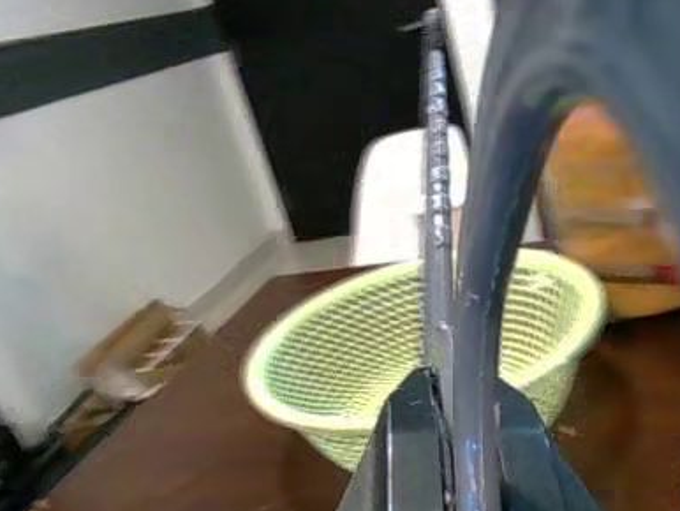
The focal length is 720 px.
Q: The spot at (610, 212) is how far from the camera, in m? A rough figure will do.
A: 0.60
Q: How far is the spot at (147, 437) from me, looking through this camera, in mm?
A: 756
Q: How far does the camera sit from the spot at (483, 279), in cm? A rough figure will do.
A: 6
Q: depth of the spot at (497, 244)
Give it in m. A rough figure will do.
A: 0.06
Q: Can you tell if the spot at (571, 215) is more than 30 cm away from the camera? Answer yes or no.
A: yes
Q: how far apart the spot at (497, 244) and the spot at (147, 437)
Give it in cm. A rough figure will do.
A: 75
